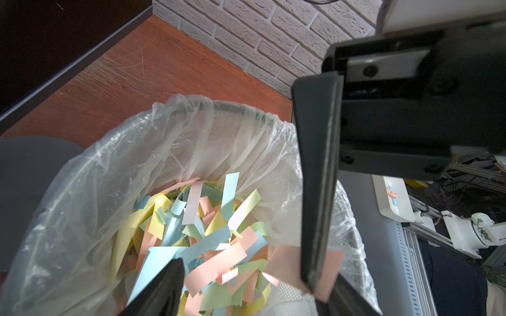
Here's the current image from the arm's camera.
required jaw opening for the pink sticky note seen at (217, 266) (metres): 0.020
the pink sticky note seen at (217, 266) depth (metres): 0.191
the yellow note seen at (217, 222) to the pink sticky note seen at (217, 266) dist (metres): 0.053
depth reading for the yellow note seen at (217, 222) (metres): 0.234
